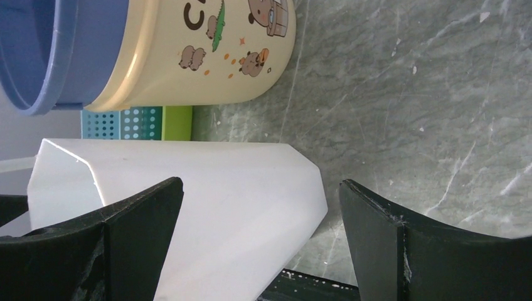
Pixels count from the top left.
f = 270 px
Distance from the jaw tips to the bucket located at (253, 207) along the approach axis? Answer: 41 mm
Compute the lateral displacement of the bucket located at (253, 207) from the center of the fingertips. Answer: Left: 11 mm
